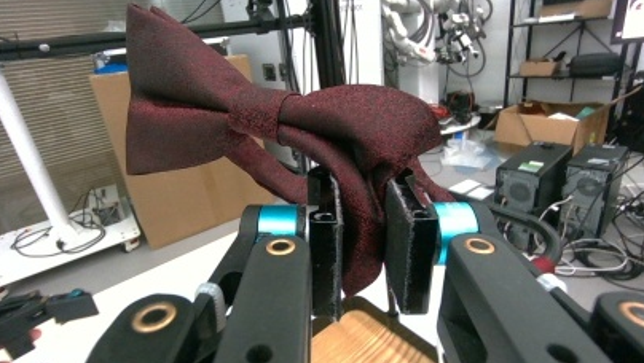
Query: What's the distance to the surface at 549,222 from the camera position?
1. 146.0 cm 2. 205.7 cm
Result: 1
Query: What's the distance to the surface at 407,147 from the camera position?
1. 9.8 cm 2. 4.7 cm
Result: 1
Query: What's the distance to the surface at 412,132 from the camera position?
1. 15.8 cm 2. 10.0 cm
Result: 2
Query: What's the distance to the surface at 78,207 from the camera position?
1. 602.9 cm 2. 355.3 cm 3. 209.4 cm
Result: 3
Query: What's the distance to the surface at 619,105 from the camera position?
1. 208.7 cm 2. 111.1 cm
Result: 1
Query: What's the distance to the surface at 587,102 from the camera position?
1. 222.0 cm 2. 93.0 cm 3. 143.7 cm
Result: 1
